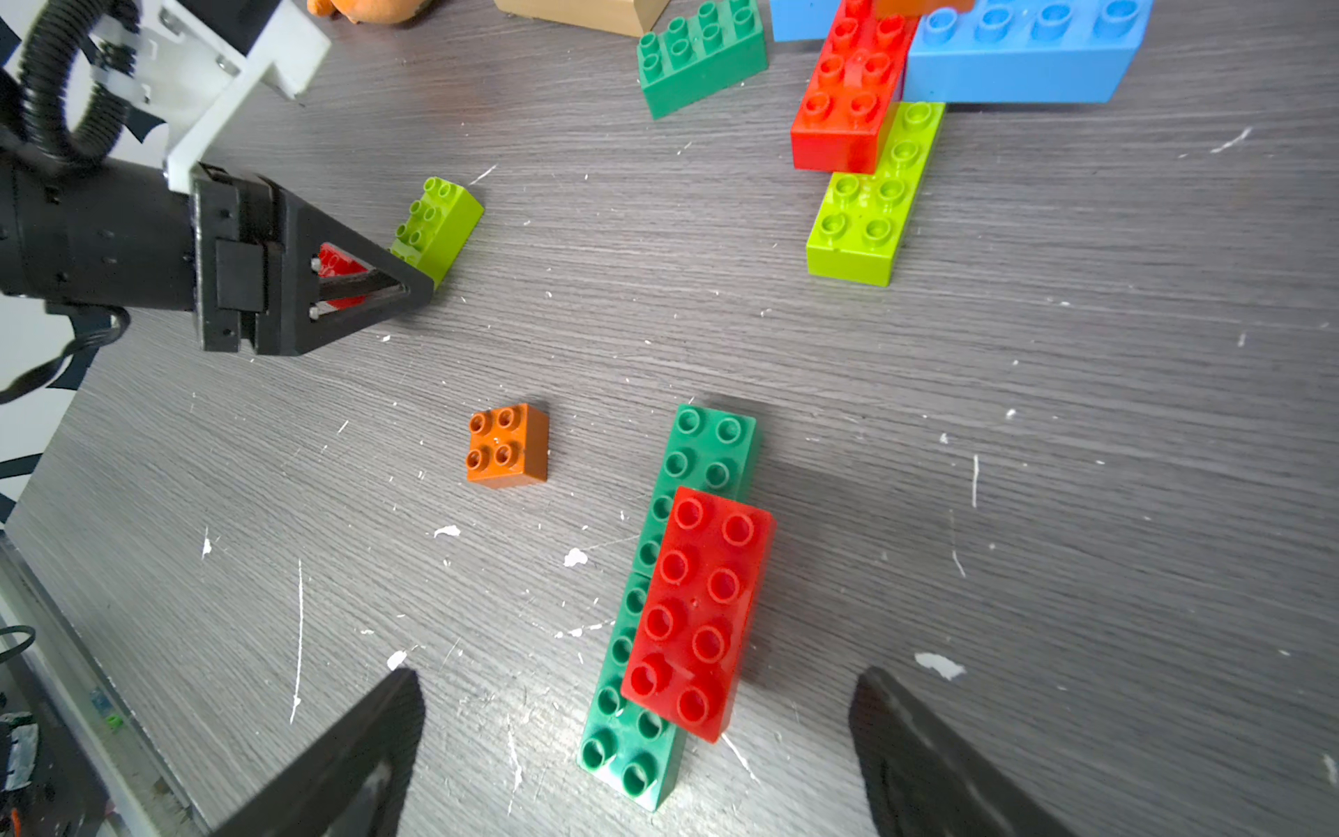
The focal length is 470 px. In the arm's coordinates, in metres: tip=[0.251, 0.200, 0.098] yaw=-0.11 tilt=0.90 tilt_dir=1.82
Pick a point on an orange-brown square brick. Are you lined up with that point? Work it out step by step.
Orange-brown square brick: at (509, 434)
Spot straight below the gripper: (719, 666)
Error right in the image ~ -0.099 m
Error up in the image ~ 0.086 m
Image right, in the arm's axes = (cos(yaw), sin(yaw)) = (cos(-0.11), sin(-0.11)) = (0.994, -0.110)
Image up, in the arm's axes = (-sin(yaw), cos(yaw)) = (0.110, 0.994)
Move = error right * image right + error up * image up = -0.099 * (0.994, -0.110) + 0.086 * (0.110, 0.994) = (-0.089, 0.096) m
Target = tip + move = (0.251, 0.200) + (-0.089, 0.096) = (0.162, 0.296) m
Distance to move = sqrt((-0.089)**2 + 0.096**2) = 0.131 m
Lined up (within 0.02 m)? 0.131 >= 0.02, so no
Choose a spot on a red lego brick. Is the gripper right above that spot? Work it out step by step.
Red lego brick: at (681, 678)
Spot straight below the gripper: (719, 666)
Error right in the image ~ -0.013 m
Error up in the image ~ -0.003 m
Image right, in the arm's axes = (cos(yaw), sin(yaw)) = (cos(-0.11), sin(-0.11)) = (0.994, -0.110)
Image up, in the arm's axes = (-sin(yaw), cos(yaw)) = (0.110, 0.994)
Move = error right * image right + error up * image up = -0.013 * (0.994, -0.110) + (-0.003) * (0.110, 0.994) = (-0.013, -0.002) m
Target = tip + move = (0.251, 0.200) + (-0.013, -0.002) = (0.238, 0.198) m
Distance to move = sqrt((-0.013)**2 + (-0.002)**2) = 0.013 m
Lined up (within 0.02 m)? 0.013 < 0.02, so yes
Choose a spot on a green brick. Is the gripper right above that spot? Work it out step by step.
Green brick: at (867, 201)
Spot straight below the gripper: (719, 666)
Error right in the image ~ 0.062 m
Error up in the image ~ 0.151 m
Image right, in the arm's axes = (cos(yaw), sin(yaw)) = (cos(-0.11), sin(-0.11)) = (0.994, -0.110)
Image up, in the arm's axes = (-sin(yaw), cos(yaw)) = (0.110, 0.994)
Move = error right * image right + error up * image up = 0.062 * (0.994, -0.110) + 0.151 * (0.110, 0.994) = (0.078, 0.143) m
Target = tip + move = (0.251, 0.200) + (0.078, 0.143) = (0.329, 0.343) m
Distance to move = sqrt(0.078**2 + 0.143**2) = 0.163 m
Lined up (within 0.02 m)? 0.163 >= 0.02, so no
